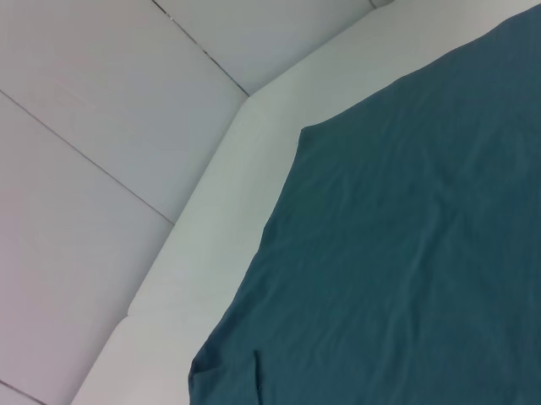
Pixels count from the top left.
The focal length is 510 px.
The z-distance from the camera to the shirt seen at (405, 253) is 45 centimetres.
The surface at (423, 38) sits 70 centimetres from the camera.
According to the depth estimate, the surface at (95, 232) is 91 centimetres from the camera.
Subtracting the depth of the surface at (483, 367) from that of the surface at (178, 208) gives 71 centimetres.
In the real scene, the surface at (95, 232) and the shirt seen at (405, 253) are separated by 64 centimetres, point to point.
